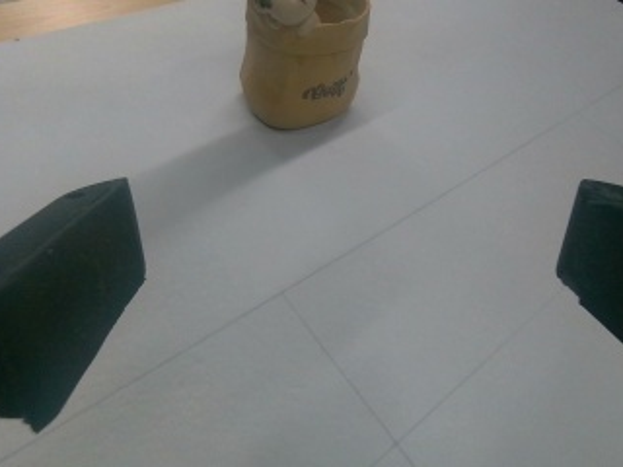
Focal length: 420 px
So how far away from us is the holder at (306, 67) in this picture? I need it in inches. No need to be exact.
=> 10 inches
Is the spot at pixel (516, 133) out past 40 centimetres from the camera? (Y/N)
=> N
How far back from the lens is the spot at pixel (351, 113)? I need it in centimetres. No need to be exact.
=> 32 centimetres
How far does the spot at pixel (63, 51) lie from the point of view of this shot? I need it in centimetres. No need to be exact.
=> 33 centimetres
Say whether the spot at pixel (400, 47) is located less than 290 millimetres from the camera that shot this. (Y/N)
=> N
